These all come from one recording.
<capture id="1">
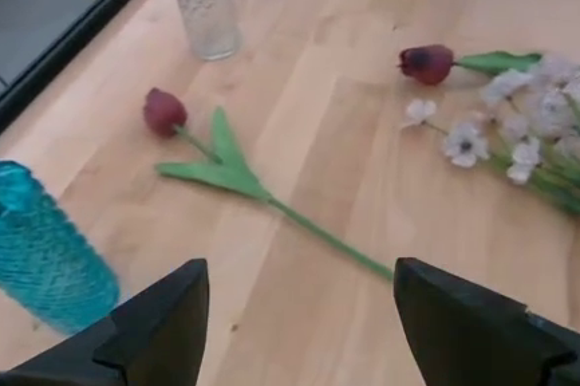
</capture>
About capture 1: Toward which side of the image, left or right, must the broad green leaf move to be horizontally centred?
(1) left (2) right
1
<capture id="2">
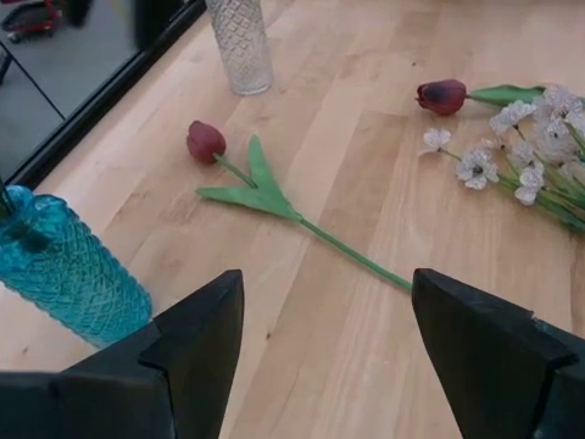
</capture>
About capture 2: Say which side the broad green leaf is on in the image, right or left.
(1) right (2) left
1
